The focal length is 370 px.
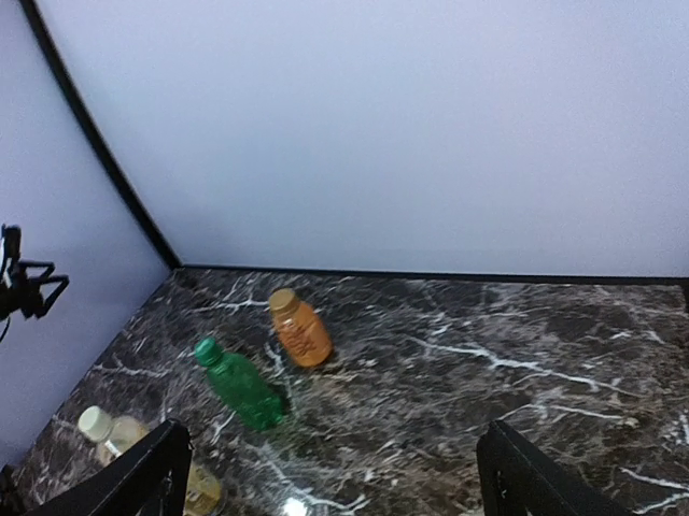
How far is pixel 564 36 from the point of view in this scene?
0.299 metres

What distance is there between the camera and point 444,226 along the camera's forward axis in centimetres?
54.0

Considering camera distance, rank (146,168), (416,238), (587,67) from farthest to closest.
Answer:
(146,168) > (416,238) > (587,67)

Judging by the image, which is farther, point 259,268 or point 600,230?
point 259,268

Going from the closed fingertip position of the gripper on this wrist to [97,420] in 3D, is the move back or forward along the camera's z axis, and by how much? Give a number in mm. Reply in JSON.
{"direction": "forward", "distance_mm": 178}

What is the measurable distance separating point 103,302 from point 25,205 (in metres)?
0.312

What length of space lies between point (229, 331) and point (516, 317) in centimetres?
48.7

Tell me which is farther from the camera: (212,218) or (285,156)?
(212,218)

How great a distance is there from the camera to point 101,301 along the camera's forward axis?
2.605 ft

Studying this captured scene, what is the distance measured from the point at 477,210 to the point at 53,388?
958 mm

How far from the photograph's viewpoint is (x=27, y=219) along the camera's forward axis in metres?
0.629

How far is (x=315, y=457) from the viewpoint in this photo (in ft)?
1.328

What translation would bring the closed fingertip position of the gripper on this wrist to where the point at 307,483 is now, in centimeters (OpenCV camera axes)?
(-3.2, 21.2, 28.5)

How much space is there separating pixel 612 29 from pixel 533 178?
0.725 feet

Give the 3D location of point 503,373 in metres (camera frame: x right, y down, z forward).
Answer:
(0.207, 0.141, 0.406)

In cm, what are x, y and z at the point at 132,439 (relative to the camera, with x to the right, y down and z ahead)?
(-20.0, 17.9, 29.8)

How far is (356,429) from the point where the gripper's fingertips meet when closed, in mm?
362

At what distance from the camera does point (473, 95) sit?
39.7cm

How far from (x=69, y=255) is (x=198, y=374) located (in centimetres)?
46.7

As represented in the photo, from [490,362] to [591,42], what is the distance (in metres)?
0.403

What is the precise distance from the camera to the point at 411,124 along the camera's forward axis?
457 millimetres

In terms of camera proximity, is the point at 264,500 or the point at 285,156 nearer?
the point at 264,500

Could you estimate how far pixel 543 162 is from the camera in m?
0.408

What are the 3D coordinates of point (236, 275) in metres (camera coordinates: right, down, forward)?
(-0.218, 0.038, 0.800)

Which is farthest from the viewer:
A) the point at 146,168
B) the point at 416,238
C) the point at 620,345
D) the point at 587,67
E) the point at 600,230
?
the point at 146,168

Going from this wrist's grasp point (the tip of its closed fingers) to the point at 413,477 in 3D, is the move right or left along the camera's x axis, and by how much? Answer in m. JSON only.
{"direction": "right", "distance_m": 0.086}

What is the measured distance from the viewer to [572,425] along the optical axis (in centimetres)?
31.8
